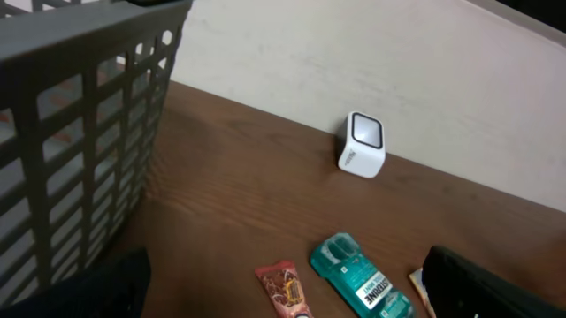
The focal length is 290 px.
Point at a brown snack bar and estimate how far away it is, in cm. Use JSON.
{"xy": [278, 276], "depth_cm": 33.6}
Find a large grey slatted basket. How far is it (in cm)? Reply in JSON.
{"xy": [87, 53], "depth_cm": 12.0}
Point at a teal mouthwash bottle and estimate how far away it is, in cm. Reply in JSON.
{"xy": [340, 264], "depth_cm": 36.3}
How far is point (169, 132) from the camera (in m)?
0.498
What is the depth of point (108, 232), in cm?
26.6
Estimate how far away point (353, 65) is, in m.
0.619
